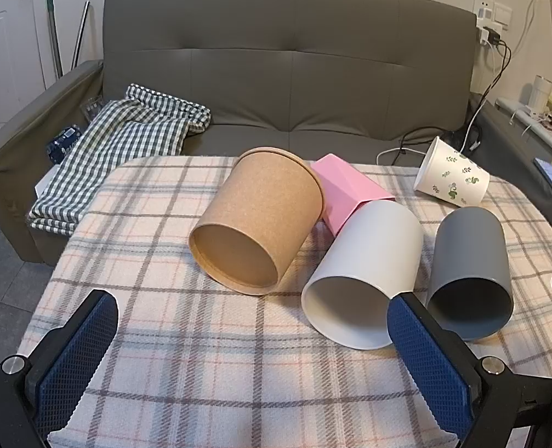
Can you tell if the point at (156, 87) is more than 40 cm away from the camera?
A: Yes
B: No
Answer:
A
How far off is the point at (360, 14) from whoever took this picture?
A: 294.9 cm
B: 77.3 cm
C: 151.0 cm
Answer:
B
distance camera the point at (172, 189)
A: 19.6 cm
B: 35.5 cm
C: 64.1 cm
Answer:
B
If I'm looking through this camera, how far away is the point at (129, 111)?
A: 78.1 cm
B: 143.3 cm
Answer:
A
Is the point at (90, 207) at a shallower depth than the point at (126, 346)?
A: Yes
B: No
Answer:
B
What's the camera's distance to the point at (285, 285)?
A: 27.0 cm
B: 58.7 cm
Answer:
A
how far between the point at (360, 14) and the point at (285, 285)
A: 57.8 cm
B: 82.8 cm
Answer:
B
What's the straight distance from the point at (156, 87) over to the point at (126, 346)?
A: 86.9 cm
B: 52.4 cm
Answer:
A
